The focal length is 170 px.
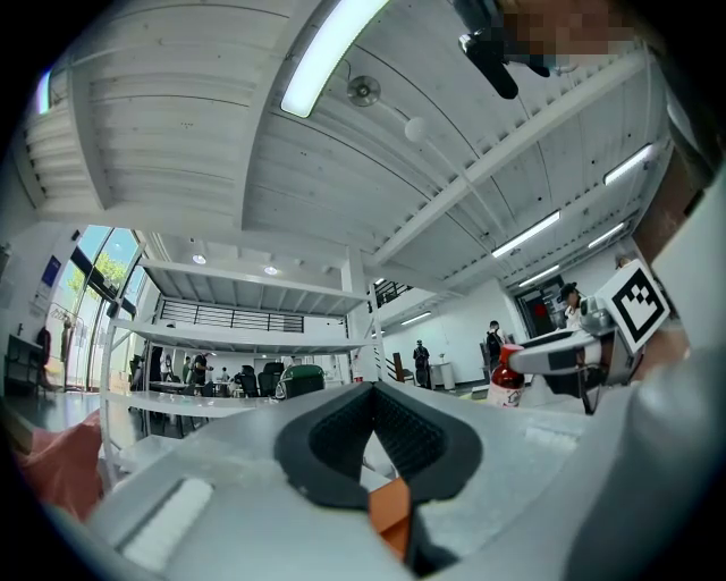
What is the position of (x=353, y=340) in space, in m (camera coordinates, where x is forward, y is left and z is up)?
(1.282, 0.099, -0.370)

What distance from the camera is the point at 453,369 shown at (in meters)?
3.982

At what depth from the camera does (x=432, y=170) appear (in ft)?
4.688

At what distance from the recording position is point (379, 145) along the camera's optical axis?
119.2 centimetres

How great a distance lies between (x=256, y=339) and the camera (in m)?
0.899

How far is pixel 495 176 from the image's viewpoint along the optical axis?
4.709 ft

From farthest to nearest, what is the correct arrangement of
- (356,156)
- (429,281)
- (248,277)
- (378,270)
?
(429,281)
(378,270)
(356,156)
(248,277)

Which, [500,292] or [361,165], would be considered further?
[500,292]

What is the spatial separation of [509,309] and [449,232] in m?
2.692

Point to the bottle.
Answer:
[507,380]

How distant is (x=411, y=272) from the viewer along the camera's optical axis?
9.897ft

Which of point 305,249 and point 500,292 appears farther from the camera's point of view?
point 500,292

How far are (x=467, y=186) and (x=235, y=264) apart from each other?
685.8cm

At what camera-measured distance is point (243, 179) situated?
1091 millimetres

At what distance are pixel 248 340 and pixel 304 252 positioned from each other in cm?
134.0

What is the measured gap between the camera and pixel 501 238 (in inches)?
96.42

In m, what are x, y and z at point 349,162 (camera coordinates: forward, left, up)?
(1.312, 0.146, 1.167)

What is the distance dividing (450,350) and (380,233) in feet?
11.980
